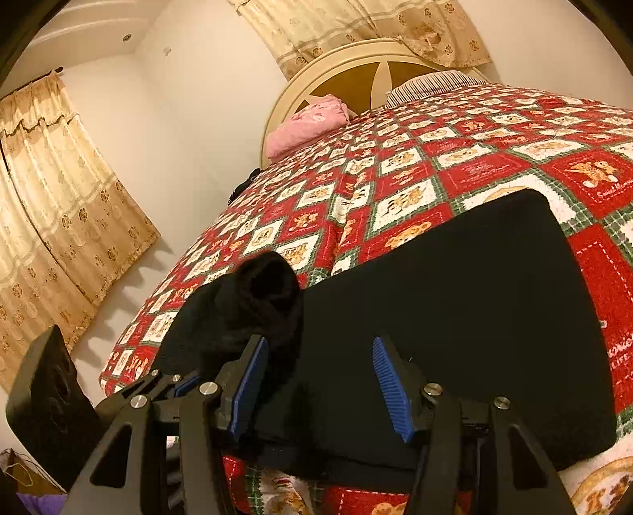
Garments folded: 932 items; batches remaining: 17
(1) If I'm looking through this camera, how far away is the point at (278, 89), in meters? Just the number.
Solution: 1.64
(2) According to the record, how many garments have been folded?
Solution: The record states that 932 items have been folded.
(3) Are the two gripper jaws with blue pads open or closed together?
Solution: The jaws are open, with a gap between them.
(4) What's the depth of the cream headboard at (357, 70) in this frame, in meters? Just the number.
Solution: 1.38
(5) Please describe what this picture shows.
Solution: The picture shows a gripper with blue-padded jaws in front of a dark cloth item lying on a bed with a red patterned cover, with pillows, a headboard and patterned curtains behind it.
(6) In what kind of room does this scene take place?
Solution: The scene takes place in a bedroom.
